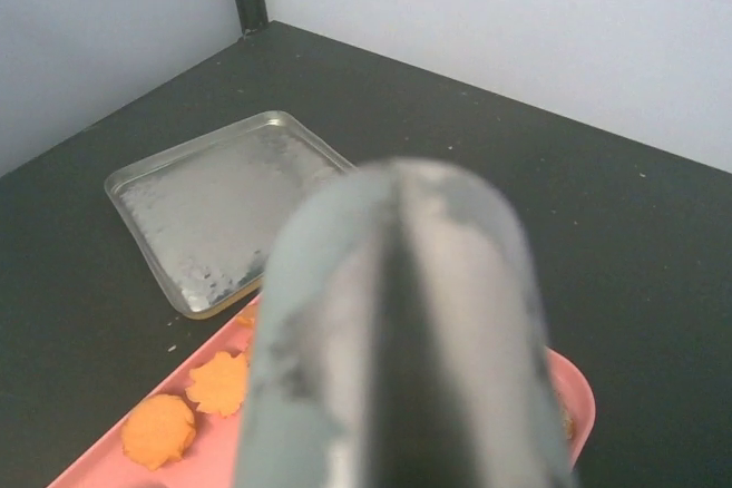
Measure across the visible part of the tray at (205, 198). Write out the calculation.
Real span ≈ 18.5 cm
Opposite edges: (144, 254), (330, 148)
Span in pixels = √((330 - 144)² + (254 - 148)²) = 214 px
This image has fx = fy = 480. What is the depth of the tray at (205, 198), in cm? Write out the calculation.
Depth = focal length × real span / span in pixels = 480 × 18.5 / 214 = 41.5 cm
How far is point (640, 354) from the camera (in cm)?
31.2
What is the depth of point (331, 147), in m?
0.46
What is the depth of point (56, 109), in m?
0.53
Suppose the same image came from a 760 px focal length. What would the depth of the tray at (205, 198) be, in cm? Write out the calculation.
Depth = focal length × real span / span in pixels = 760 × 18.5 / 214 = 65.7 cm
